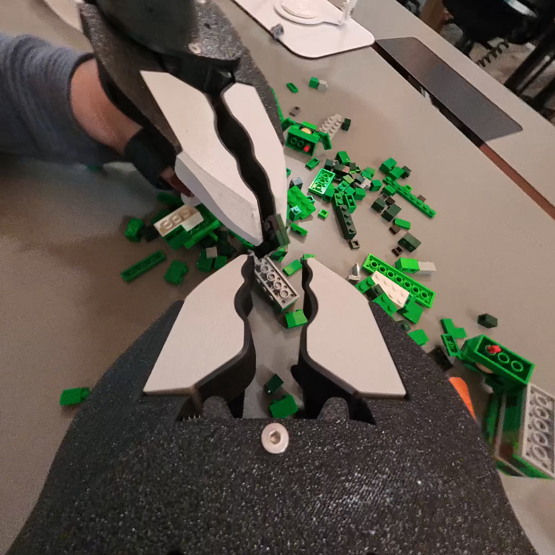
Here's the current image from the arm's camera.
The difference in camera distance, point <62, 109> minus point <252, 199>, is 0.027 m.
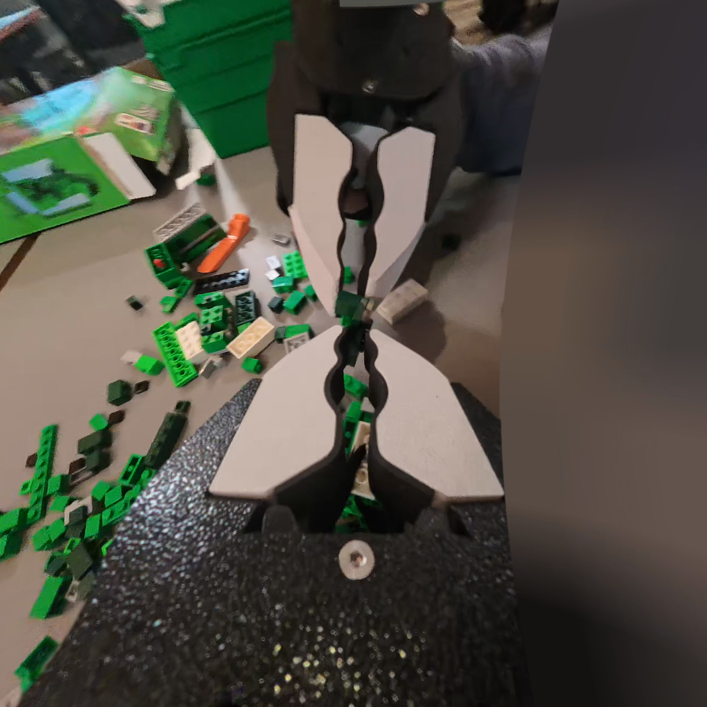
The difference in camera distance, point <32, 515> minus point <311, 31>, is 0.043 m.
